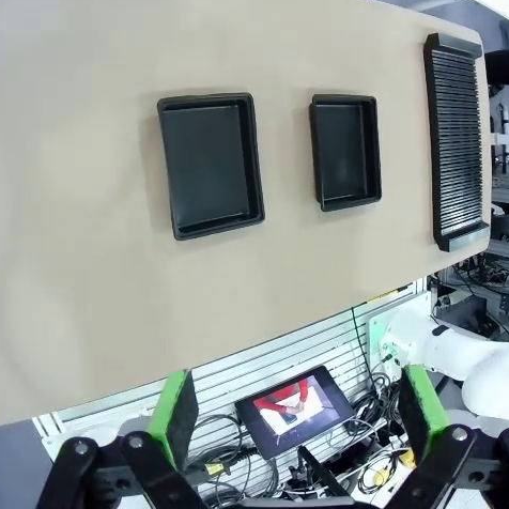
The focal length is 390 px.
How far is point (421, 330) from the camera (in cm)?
95.1
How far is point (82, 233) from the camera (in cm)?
45.5
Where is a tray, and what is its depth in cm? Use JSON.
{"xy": [207, 129], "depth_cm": 51.6}
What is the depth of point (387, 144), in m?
0.71
